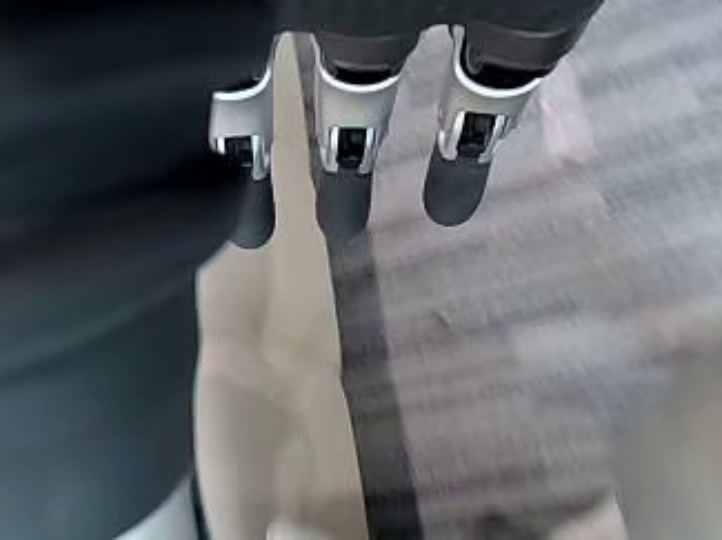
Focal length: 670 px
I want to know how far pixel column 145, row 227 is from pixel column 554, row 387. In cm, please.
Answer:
50.6 centimeters
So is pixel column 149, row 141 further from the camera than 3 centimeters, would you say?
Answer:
Yes
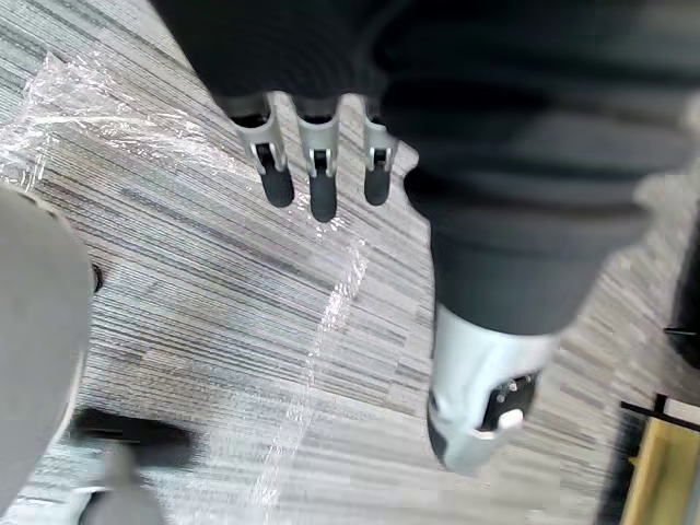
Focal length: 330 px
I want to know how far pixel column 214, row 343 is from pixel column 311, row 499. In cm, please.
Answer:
37.6 centimeters
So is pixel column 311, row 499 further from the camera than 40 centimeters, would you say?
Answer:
Yes
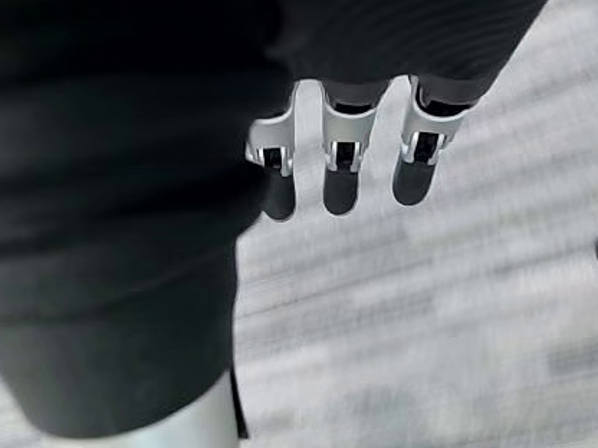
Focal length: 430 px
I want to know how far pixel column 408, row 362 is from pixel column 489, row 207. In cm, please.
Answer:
22.3 centimeters
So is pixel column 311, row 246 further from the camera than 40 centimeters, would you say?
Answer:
Yes
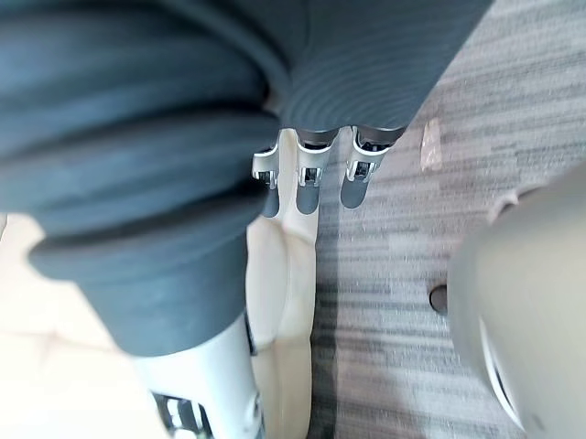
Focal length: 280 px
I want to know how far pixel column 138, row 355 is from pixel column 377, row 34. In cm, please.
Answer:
9.3 centimeters
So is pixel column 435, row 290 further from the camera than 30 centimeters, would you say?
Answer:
Yes
